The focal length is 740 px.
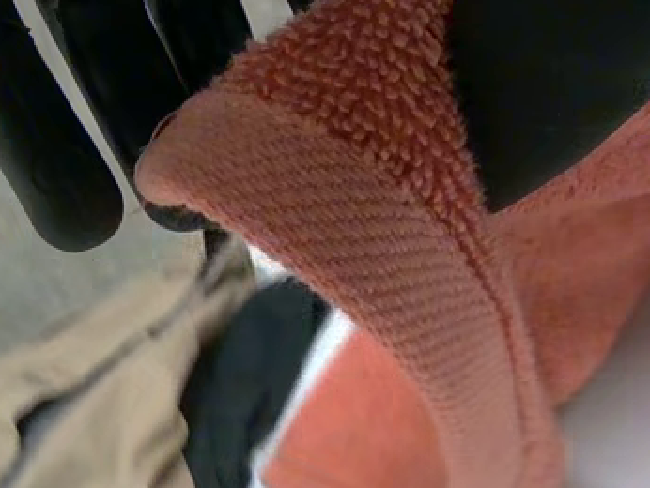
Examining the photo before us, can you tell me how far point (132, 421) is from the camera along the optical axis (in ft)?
1.22

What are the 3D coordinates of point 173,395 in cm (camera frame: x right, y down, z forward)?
(-7.9, 7.9, 37.9)

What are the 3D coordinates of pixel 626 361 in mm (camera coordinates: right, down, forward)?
(116, 45, 293)

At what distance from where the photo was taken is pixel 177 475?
1.196 ft

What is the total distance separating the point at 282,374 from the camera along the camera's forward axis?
41.3cm

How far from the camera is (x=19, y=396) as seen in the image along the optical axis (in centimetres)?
41.4

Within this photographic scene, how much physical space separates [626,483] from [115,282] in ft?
1.63

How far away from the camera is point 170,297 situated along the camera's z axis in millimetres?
481

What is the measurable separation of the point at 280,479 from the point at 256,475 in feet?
0.11

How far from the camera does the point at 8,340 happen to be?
0.64 meters

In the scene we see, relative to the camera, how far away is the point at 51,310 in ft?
2.12

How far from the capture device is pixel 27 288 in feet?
2.07

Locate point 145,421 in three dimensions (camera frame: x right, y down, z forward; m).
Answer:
(-0.092, 0.091, 0.371)

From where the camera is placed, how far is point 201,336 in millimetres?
432

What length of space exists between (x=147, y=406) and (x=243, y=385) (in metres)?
0.06
